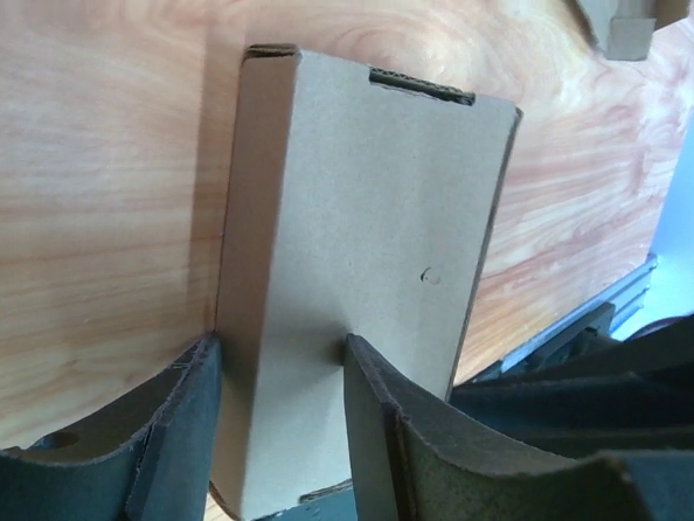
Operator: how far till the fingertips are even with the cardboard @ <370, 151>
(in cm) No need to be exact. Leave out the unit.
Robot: 3
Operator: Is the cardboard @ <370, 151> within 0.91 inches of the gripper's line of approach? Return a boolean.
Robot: False
